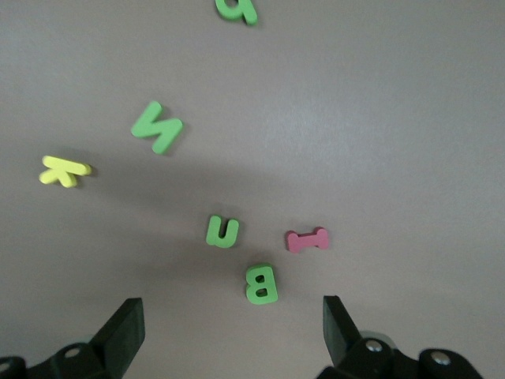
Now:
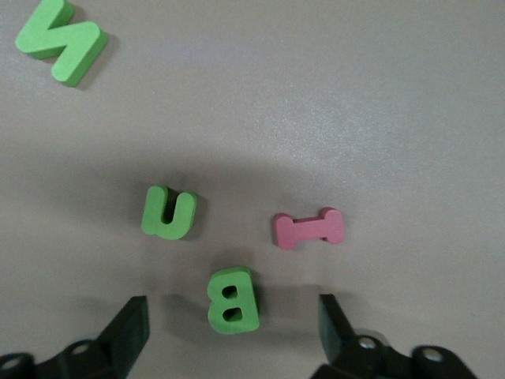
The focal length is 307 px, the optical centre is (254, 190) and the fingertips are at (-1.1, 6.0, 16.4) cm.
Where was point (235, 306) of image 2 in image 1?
[263, 287]
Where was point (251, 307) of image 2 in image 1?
[273, 288]
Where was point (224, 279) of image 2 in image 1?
[256, 271]
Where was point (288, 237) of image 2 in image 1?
[295, 245]
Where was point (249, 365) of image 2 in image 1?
[271, 324]
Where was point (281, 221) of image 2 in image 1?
[290, 236]
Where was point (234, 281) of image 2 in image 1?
[262, 272]
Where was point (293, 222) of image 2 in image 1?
[297, 236]
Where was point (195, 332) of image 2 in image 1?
[238, 303]
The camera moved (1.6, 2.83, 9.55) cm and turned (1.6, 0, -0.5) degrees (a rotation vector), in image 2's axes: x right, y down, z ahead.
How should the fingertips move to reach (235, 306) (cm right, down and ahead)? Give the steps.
Match in image 1: (263, 287)
Lens distortion: small
Without the rotation = (263, 287) rotated by (-1.6, 0, 0.5) degrees = (262, 297)
Disparity in x = 262 - 235 = 27 px
Pixels from centre = 262 - 254 = 8 px
Depth = (focal length * move right - pixels from centre * move ahead) / disparity = (307 * 1.6 - 8 * 9.55) / 27 = (491.2 - 76.4) / 27 = 414.8 / 27 = 15.4 cm
Right of the camera = (x - centre x) * depth / focal length = (235 - 254) * 15.4 / 307 = -1.0 cm
Down from the camera = (y - centre y) * depth / focal length = (306 - 190) * 15.4 / 307 = 5.8 cm
Offset = (right, down, depth) - fingertips = (-1.0, 5.8, 15.4) - (-1.1, 6.0, 16.4) = (0.1, -0.2, -1.0) cm
If I closed now, would that point be between the fingertips? yes
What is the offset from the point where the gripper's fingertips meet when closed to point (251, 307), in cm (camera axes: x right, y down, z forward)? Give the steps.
Match in image 1: (273, 288)
Lens distortion: small
Without the rotation = (273, 288) rotated by (-1.6, 0, 0.5) degrees = (272, 298)
Disparity in x = 272 - 251 = 21 px
Pixels from centre = 272 - 254 = 18 px
Depth = (focal length * move right - pixels from centre * move ahead) / disparity = (307 * 1.6 - 18 * 9.55) / 21 = (491.2 - 171.9) / 21 = 319.3 / 21 = 15.2 cm
Right of the camera = (x - centre x) * depth / focal length = (251 - 254) * 15.2 / 307 = -0.1 cm
Down from the camera = (y - centre y) * depth / focal length = (307 - 190) * 15.2 / 307 = 5.8 cm
Offset = (right, down, depth) - fingertips = (-0.1, 5.8, 15.2) - (-1.1, 6.0, 16.4) = (1.0, -0.2, -1.2) cm
If I closed now, would that point be between the fingertips? yes
